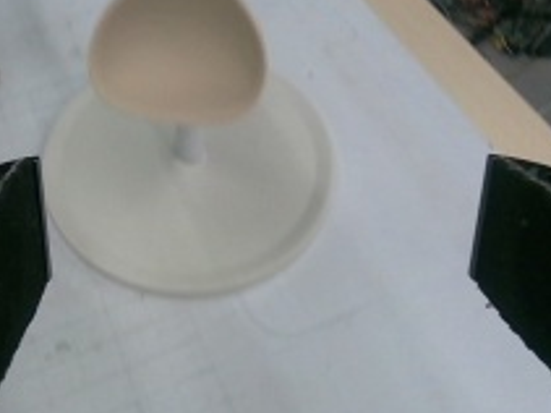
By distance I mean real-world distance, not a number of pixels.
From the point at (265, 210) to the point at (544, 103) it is 117.3 cm.
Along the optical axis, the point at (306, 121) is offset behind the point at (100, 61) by 22.3 cm.
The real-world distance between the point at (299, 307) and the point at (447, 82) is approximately 24.6 cm.
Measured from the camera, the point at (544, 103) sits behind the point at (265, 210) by 97.4 cm.
